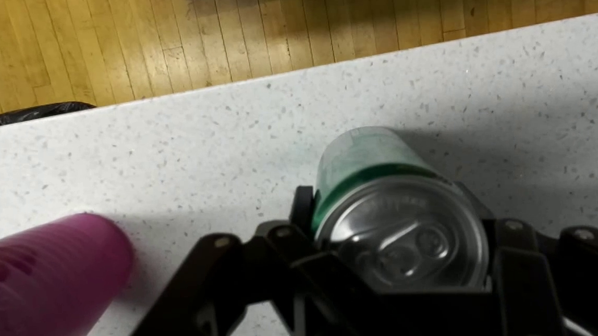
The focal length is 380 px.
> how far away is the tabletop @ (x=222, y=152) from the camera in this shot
I'd say 22.0 centimeters.
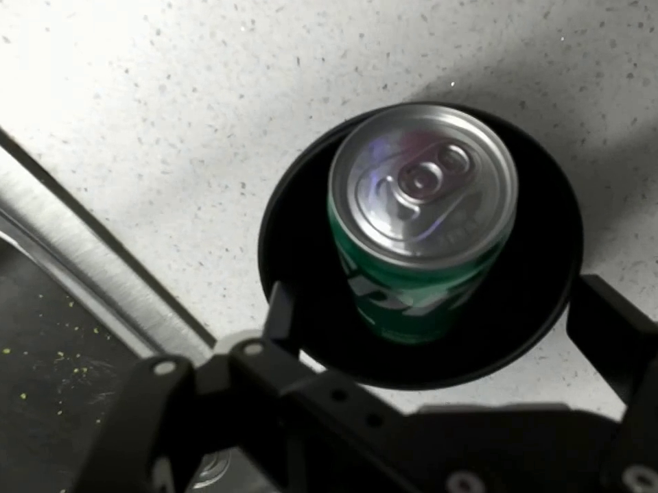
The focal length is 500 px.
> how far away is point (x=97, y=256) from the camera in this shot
I'd say 26.4 centimeters.
